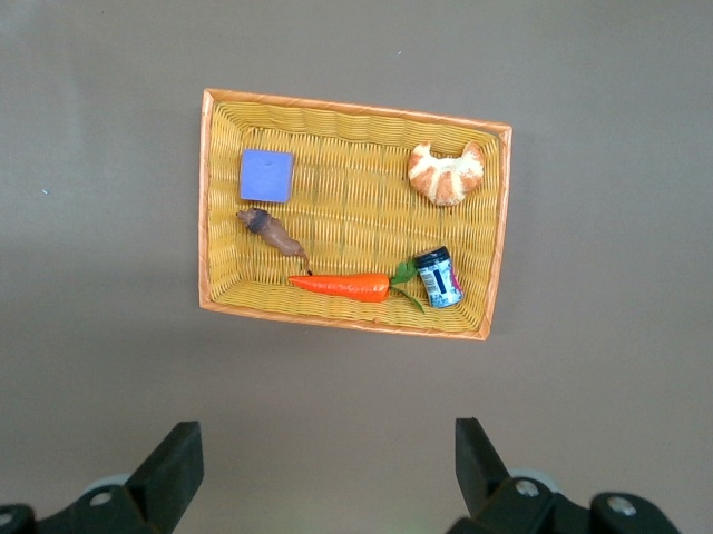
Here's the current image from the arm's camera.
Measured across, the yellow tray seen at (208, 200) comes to forty centimetres.
